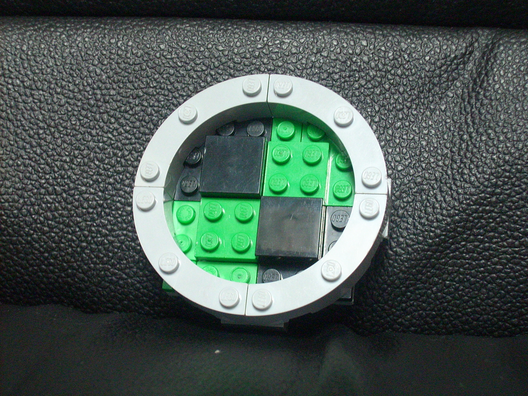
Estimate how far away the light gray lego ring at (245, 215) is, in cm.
29.8
